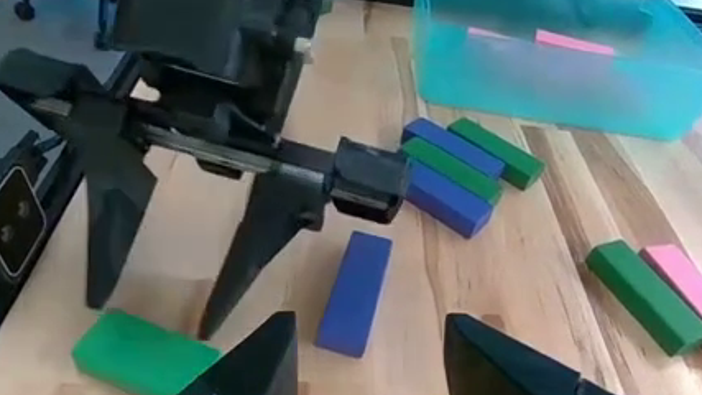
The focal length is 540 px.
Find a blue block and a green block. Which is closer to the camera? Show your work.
Blue block: at (344, 331), depth ≈ 26.3 cm
Green block: at (646, 297), depth ≈ 30.8 cm
Depths: 26.3 < 30.8
Answer: blue block
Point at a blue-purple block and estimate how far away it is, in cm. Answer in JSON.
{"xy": [452, 206], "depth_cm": 34.1}
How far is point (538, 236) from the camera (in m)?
0.354
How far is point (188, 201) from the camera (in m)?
0.335
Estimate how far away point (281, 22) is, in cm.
18.5
